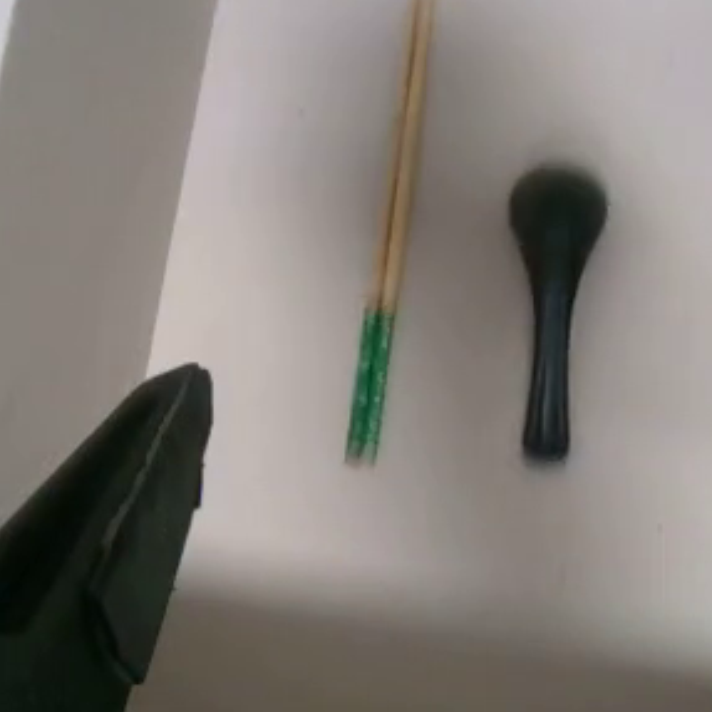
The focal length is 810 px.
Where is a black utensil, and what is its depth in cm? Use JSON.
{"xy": [556, 194], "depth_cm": 39.2}
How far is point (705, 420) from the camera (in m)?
0.388
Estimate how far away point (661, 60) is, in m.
0.396
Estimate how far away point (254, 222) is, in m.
0.414
